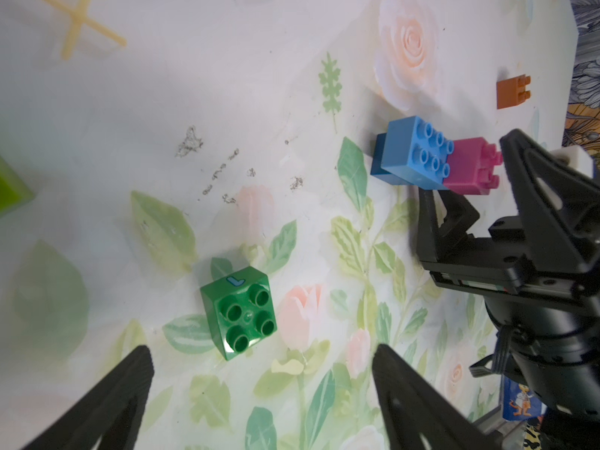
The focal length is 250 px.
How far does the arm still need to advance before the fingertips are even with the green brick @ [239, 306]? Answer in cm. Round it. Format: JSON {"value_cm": 3}
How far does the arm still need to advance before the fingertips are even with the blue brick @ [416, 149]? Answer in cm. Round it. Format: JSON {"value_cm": 11}
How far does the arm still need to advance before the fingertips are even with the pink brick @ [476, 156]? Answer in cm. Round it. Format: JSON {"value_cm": 12}
